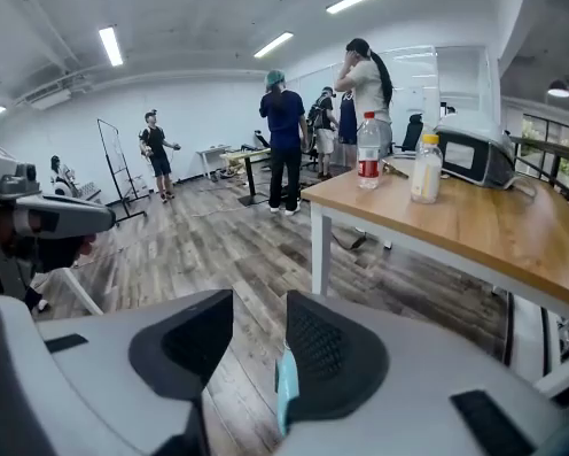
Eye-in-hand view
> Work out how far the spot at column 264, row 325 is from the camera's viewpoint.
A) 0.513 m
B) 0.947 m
B
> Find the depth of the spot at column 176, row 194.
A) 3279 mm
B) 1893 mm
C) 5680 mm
A
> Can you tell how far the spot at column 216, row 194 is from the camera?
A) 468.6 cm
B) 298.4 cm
B
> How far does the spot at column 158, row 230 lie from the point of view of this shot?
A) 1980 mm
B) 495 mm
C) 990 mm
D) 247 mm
A
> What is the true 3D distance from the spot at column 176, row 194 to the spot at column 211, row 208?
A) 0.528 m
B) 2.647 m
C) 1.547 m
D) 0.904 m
C
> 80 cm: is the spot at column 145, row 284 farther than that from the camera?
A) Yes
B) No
A
